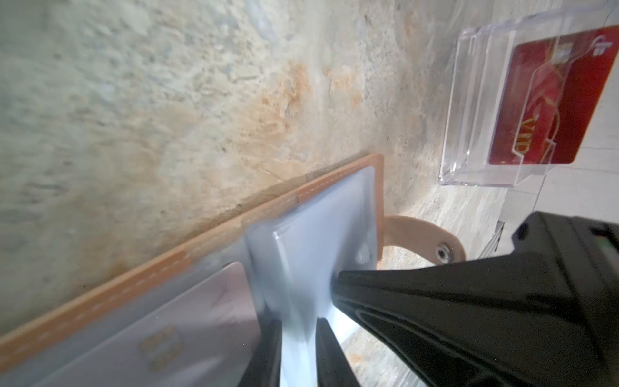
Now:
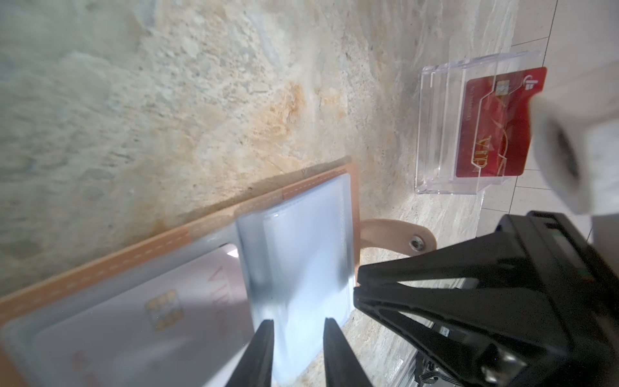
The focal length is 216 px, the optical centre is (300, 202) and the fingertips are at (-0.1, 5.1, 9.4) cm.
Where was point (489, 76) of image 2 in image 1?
[545, 39]
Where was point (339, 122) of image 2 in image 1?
[354, 109]
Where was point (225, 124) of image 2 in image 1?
[200, 128]
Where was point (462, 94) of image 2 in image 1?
[506, 64]
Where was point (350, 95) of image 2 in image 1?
[369, 73]
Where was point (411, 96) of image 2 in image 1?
[444, 69]
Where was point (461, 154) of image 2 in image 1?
[499, 137]
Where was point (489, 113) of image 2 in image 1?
[540, 86]
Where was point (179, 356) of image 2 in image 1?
out of view
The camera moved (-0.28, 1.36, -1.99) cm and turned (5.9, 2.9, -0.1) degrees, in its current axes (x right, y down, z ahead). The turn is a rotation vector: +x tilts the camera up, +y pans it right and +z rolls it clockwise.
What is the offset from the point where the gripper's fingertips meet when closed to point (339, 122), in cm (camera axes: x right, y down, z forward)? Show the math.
Same point in image 1: (354, 109)
Lens distortion: small
Without the rotation = (354, 109) rotated by (-5.9, -2.9, 0.1) degrees = (341, 135)
Shift in y = 135 - 122 = 13 px
Pixels from centre = 135 - 202 = -67 px
Depth = (focal length * move down - pixels from centre * move ahead) / shift = (216 * 1.36 - (-67) * (-1.99)) / 13 = (293.76 - 133.33) / 13 = 160.43 / 13 = 12.3 cm
Right of the camera ≈ 2.3 cm
Down from the camera ≈ -4.3 cm
Offset = (right, down, depth) - fingertips = (2.3, -4.3, 12.3) - (-0.1, 5.1, 9.4) = (2.4, -9.4, 2.9) cm
Between the fingers? no
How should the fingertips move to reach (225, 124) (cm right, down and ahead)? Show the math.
Same point in image 1: (200, 128)
Lens distortion: small
Without the rotation = (200, 128) rotated by (-5.9, -2.9, 0.1) degrees = (190, 150)
Shift in x = 190 - 225 = -35 px
Pixels from centre = 190 - 300 = -110 px
Depth = (focal length * move right - pixels from centre * move ahead) / shift = (216 * (-0.28) - (-110) * (-1.99)) / (-35) = (-60.48 - 218.9) / (-35) = -279.38 / (-35) = 8.0 cm
Right of the camera ≈ -2.8 cm
Down from the camera ≈ -2.7 cm
Offset = (right, down, depth) - fingertips = (-2.8, -2.7, 8.0) - (-0.1, 5.1, 9.4) = (-2.7, -7.8, -1.4) cm
Between the fingers? no
